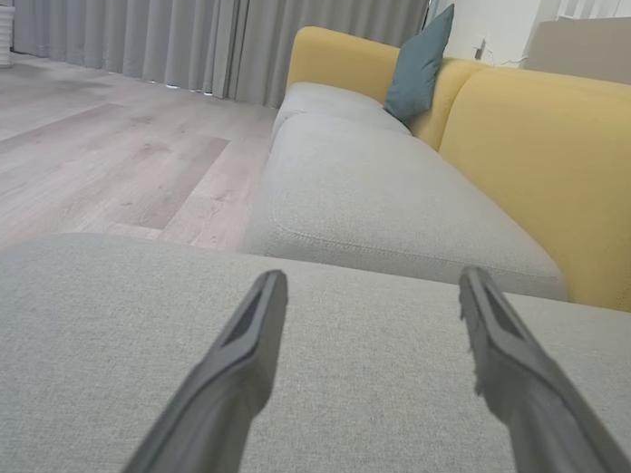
From the viewpoint, the point at (6,188) is farther than the point at (305,311) by approximately 99.4 centimeters.
The segment joining the point at (469,449) and the point at (305,311) has a length of 18.2 centimeters.
Looking at the point at (119,139) and the point at (469,449), the camera sits closer to the point at (469,449).
The direct distance between the point at (6,188) and the point at (526,189) works out to 145.7 centimeters.
For the point at (33,403) versus the point at (280,173), closer to the camera is the point at (33,403).
The point at (526,189) has a depth from the camera of 100.9 centimeters.
In the real scene, the point at (119,139) and the point at (33,403) are separated by 200.2 centimeters, point to point.
